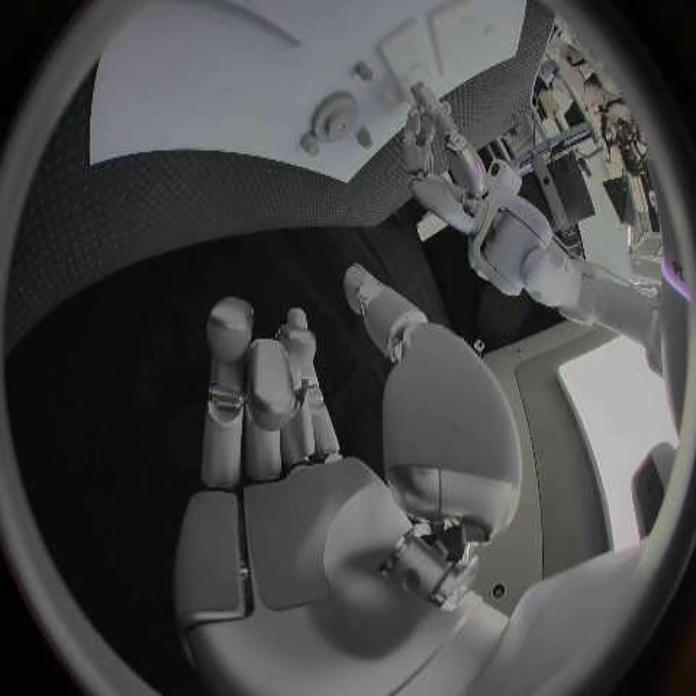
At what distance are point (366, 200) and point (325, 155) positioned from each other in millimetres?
274

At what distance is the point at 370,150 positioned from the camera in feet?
0.905

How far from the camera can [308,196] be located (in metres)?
0.321

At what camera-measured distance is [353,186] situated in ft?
1.235

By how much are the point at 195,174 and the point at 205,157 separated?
0.066ft

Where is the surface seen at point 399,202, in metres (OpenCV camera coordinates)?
(0.207, -0.424, 0.622)

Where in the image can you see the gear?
[338, 115]

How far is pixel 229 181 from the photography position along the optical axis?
181mm

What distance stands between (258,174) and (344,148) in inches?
5.37

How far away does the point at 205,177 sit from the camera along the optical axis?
0.494 ft

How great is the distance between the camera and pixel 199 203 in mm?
174

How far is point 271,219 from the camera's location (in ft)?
1.043

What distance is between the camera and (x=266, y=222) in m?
0.315

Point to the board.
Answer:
(261, 74)

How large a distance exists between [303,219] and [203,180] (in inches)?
10.28

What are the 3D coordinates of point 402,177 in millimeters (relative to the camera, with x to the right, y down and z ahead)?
(164, -374, 447)
